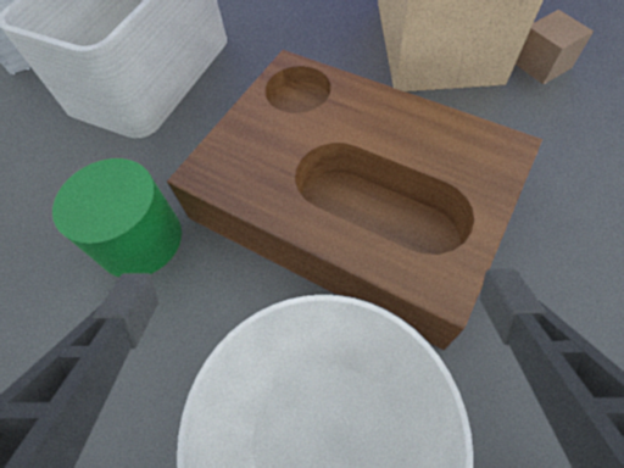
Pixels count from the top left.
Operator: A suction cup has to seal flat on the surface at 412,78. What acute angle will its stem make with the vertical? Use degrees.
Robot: 90 deg
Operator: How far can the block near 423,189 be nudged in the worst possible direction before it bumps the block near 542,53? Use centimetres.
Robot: 6.8cm
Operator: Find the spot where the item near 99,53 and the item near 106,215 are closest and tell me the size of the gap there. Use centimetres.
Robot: 4.3cm
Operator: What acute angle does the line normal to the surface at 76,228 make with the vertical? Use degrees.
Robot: 0 deg
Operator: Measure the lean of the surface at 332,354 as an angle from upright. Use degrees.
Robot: 42 deg
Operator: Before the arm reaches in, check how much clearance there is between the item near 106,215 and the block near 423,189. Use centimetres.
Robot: 0.4cm
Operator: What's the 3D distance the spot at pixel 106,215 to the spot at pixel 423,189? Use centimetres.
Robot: 12.5cm
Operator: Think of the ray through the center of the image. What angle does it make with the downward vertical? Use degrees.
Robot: 29 deg
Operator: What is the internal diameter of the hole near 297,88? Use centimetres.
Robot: 3.0cm
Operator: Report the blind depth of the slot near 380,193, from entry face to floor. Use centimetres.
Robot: 2.0cm
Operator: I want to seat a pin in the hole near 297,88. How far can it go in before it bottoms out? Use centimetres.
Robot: 0.9cm
